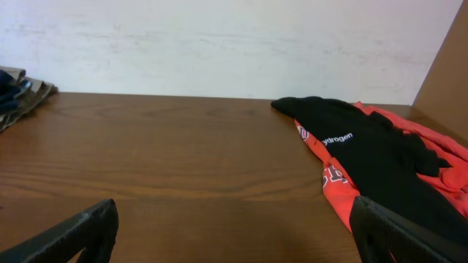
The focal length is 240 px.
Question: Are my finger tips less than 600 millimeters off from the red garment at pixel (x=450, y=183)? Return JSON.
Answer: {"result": true}

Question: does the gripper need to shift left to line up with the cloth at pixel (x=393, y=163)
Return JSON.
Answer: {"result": false}

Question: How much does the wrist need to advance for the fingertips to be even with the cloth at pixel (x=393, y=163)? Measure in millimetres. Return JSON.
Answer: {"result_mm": 241}

